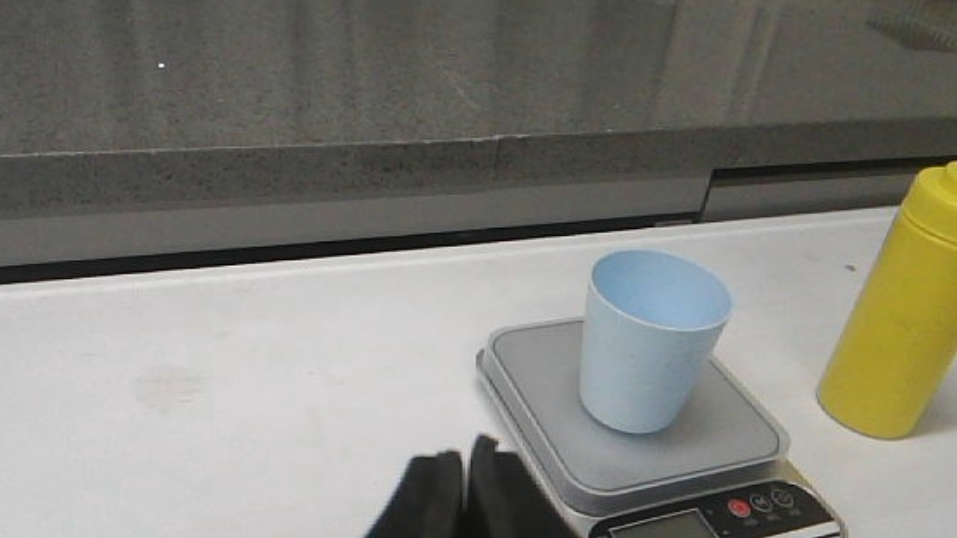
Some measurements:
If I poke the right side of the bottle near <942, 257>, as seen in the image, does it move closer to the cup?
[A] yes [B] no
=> A
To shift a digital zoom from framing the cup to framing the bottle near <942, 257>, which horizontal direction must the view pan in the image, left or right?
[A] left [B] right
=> B
